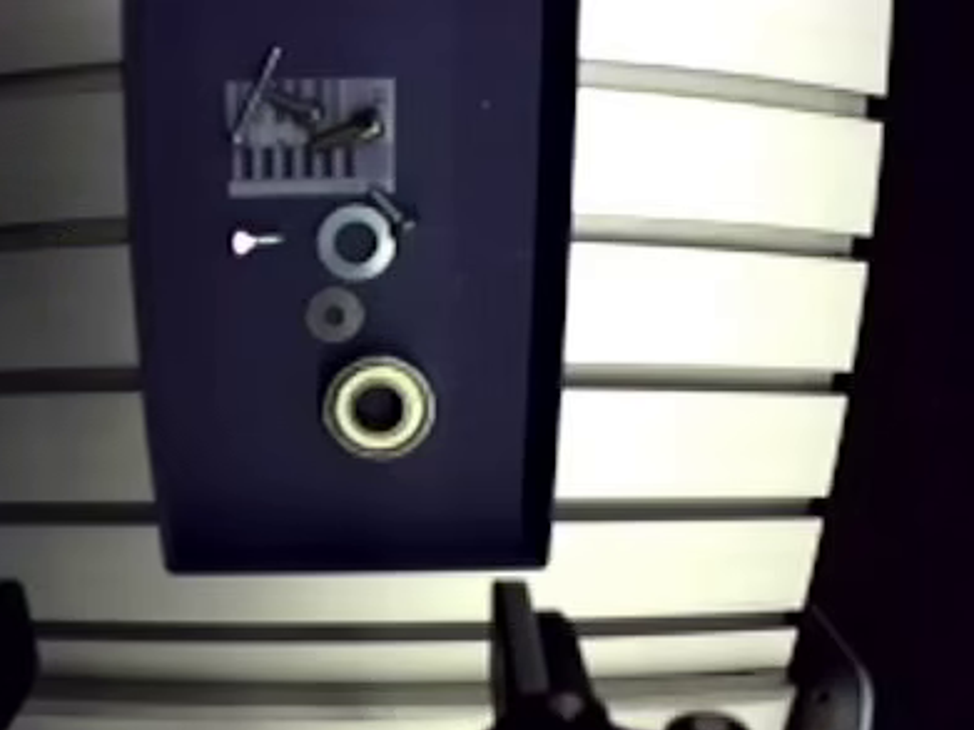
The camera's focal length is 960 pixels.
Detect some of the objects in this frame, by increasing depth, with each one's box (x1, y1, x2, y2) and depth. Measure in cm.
1. metal screw: [264, 87, 324, 130]; 26.1 cm
2. metal screw: [309, 107, 386, 149]; 26.2 cm
3. small grey washer: [316, 202, 396, 282]; 27.9 cm
4. small grey washer: [304, 287, 366, 344]; 29.2 cm
5. silver metal washer: [321, 356, 436, 461]; 29.8 cm
6. dark blue tray: [125, 0, 578, 571]; 31.6 cm

